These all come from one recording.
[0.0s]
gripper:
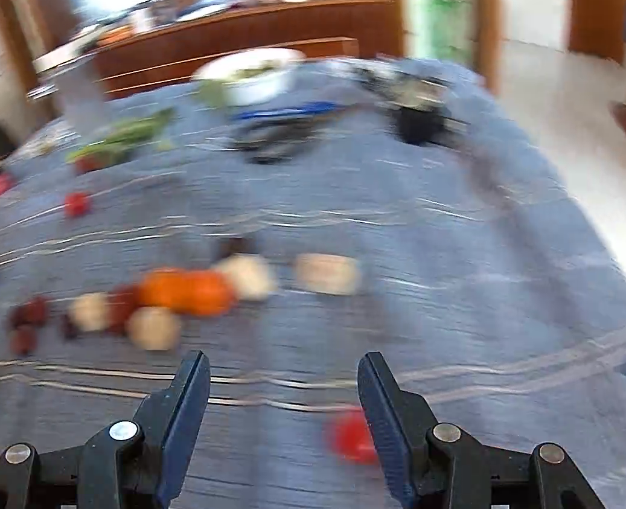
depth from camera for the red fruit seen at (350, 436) approximately 17.1 centimeters
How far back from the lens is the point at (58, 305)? approximately 27.3 centimeters
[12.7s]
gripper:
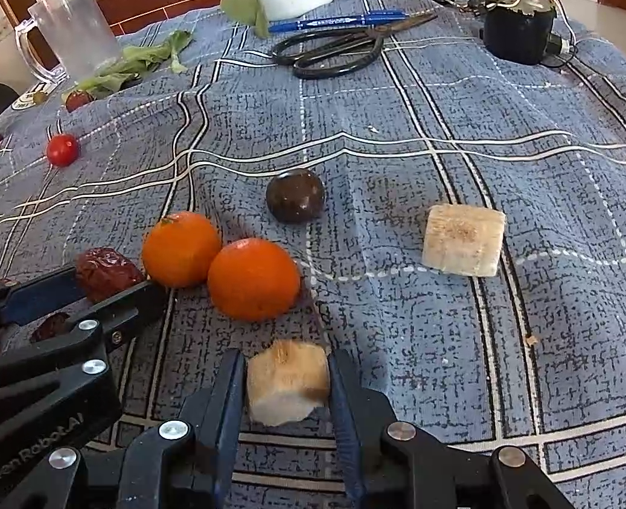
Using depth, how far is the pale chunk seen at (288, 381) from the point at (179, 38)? approximately 44.7 centimeters
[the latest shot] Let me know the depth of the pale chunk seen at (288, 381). approximately 10.3 centimeters
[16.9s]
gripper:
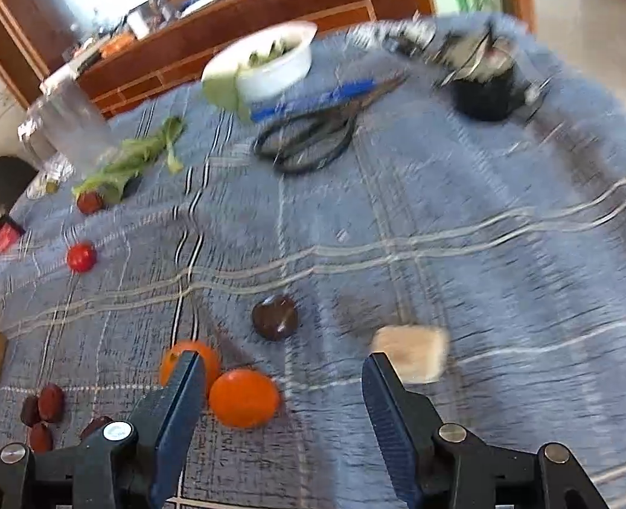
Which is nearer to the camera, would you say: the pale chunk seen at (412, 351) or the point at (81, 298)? the pale chunk seen at (412, 351)
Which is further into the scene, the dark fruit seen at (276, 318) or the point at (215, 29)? the point at (215, 29)
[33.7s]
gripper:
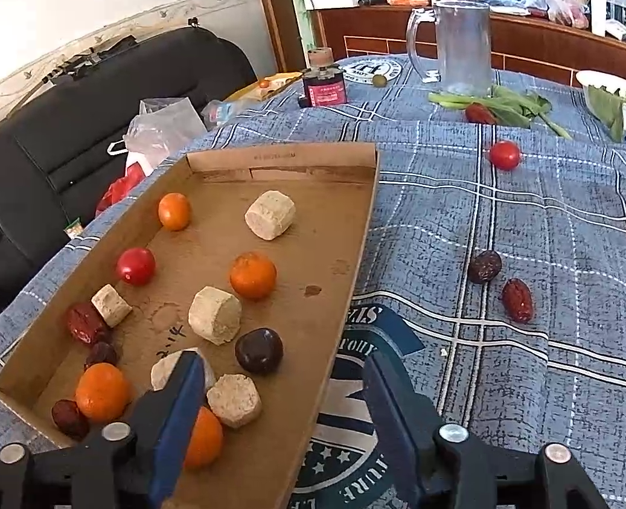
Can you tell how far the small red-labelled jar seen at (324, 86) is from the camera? approximately 46.7 centimeters
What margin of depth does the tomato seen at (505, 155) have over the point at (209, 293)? approximately 10.5 centimeters
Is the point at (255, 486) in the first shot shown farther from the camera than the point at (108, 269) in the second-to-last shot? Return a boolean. false
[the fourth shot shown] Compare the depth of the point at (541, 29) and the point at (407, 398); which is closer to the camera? the point at (407, 398)
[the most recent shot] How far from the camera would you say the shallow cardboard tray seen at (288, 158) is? approximately 34.3 centimeters
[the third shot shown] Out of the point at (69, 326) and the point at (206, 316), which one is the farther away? the point at (69, 326)
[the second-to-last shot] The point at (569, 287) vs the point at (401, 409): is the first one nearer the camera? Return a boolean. false
